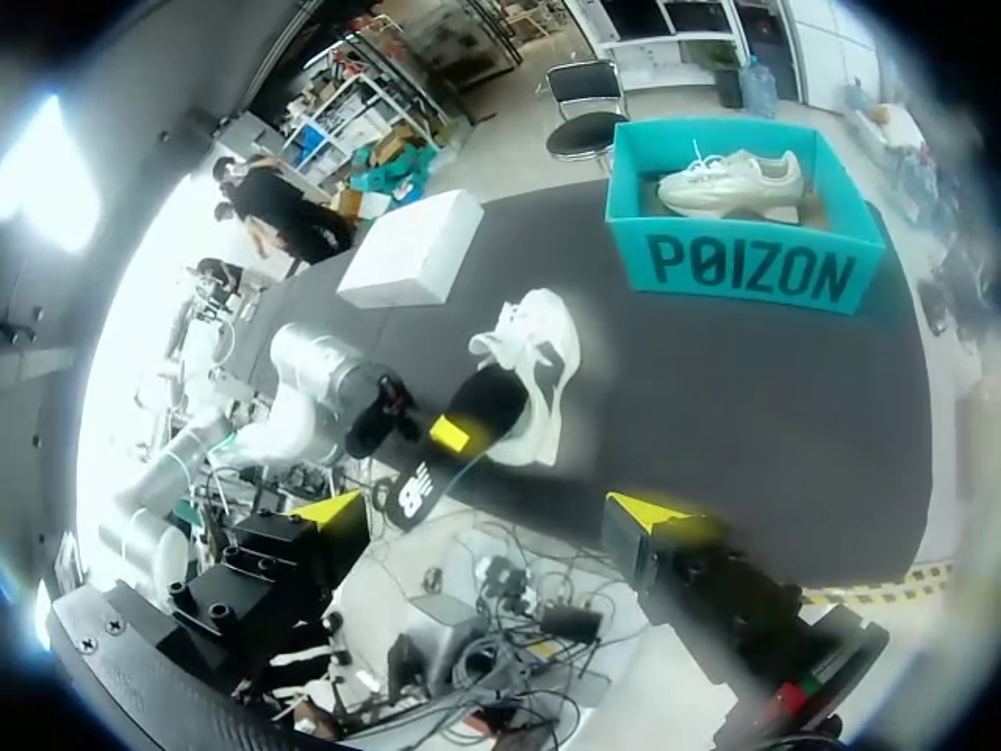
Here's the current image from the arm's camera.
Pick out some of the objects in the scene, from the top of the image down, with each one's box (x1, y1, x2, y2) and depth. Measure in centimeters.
- white storage shelf: [282, 74, 438, 189], 254.8 cm
- cardboard box: [371, 122, 414, 166], 265.1 cm
- cardboard box: [335, 188, 363, 219], 307.4 cm
- white box: [338, 191, 483, 308], 70.0 cm
- white sneaker: [469, 289, 580, 466], 46.9 cm
- black shoe insole: [385, 365, 529, 530], 39.4 cm

